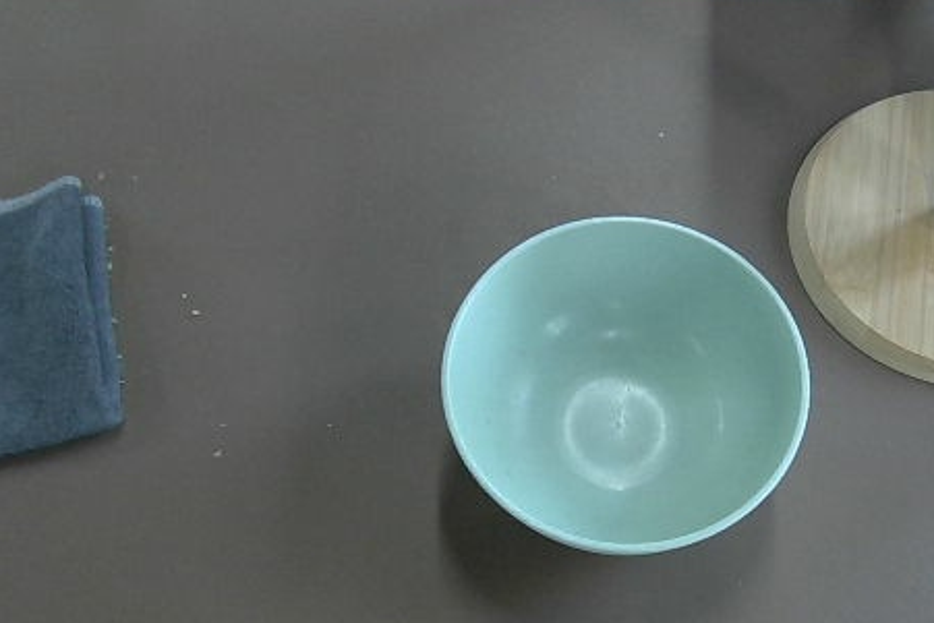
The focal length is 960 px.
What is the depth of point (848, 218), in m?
0.428
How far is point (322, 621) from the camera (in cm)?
37.3
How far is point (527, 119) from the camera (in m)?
0.457
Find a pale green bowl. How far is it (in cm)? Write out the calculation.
Pixel: (628, 377)
Endpoints: (500, 259), (750, 510)
Span in pixels = sqrt((750 - 500)^2 + (510 - 259)^2) = 354 px
Real span ≈ 13.2 cm
Distance from the camera = focal length * real span / span in pixels = 960 * 13.2 / 354 = 35.8 cm
